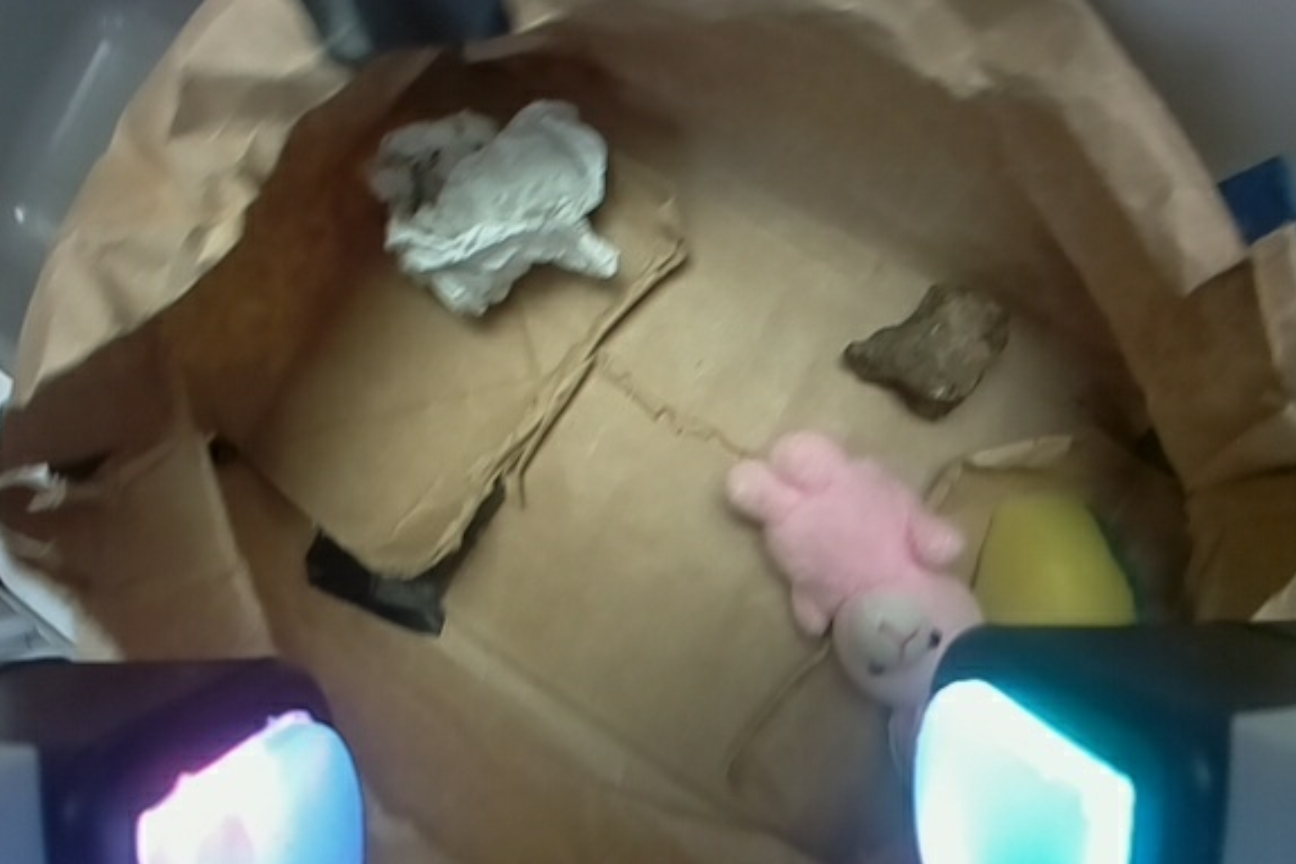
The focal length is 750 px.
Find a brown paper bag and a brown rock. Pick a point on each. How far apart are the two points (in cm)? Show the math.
Brown paper bag: at (185, 545), depth ≈ 16.2 cm
Brown rock: at (930, 345), depth ≈ 19.1 cm
Gap in the image plane ≈ 18.5 cm
Depth gap = 19.1 - 16.2 = 2.9 cm
Straight-line distance = √(gap in the image plane² + depth gap²) = √(18.5² + 2.9²) = 18.7 cm
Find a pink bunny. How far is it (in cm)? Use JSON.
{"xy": [856, 550], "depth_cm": 18.5}
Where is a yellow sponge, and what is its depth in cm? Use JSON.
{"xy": [1051, 563], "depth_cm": 18.1}
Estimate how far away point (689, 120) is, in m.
0.221
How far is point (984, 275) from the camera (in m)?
0.209
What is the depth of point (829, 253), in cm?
22.2
